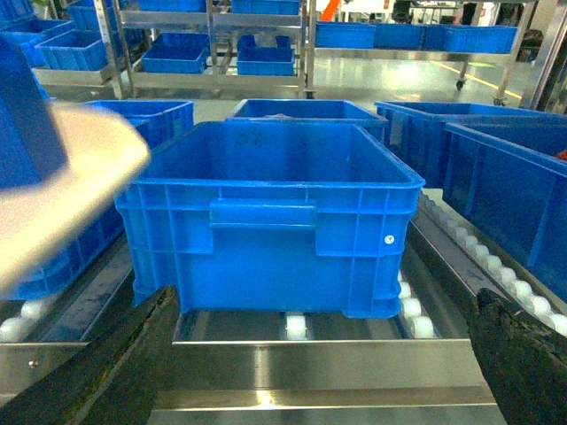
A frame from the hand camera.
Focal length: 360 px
* **estimated depth of the spot at column 492, row 258 (centimetres):** 56.9
* **the spot at column 533, row 250 camera range (centimetres):** 50.7
* **closer: the spot at column 386, row 218 or the spot at column 124, row 370:** spot at column 124, row 370
